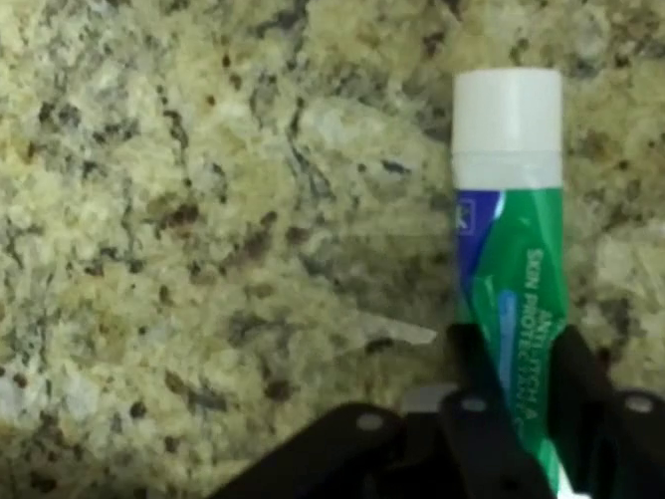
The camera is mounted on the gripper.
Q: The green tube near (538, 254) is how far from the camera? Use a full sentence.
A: The distance from the camera to the green tube near (538, 254) comes out to 0.155 m.
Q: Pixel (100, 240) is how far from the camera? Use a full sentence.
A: The distance from the camera to pixel (100, 240) comes out to 0.193 m.
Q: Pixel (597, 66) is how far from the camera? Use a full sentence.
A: The distance from the camera to pixel (597, 66) comes out to 0.178 m.
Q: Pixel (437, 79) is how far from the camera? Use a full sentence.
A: The distance from the camera to pixel (437, 79) comes out to 0.183 m.
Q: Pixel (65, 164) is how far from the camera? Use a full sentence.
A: The distance from the camera to pixel (65, 164) comes out to 0.195 m.
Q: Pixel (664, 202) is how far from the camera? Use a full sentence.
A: The distance from the camera to pixel (664, 202) comes out to 0.175 m.
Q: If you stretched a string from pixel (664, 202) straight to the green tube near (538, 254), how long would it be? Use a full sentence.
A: Taking depth into account, pixel (664, 202) and the green tube near (538, 254) are 0.044 m apart.
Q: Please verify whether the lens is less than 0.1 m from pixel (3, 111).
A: Nope.
